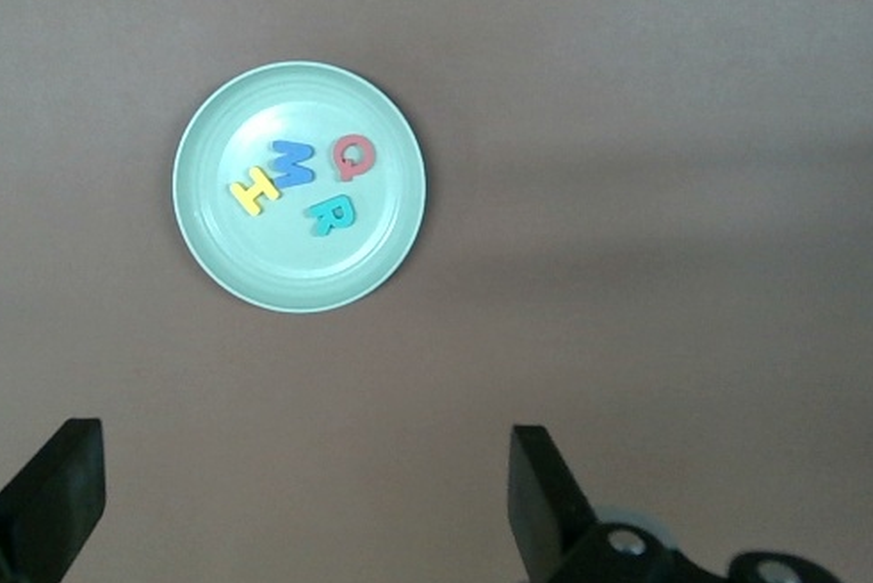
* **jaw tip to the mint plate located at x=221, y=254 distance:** 0.41 m
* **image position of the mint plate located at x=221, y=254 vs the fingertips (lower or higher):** higher
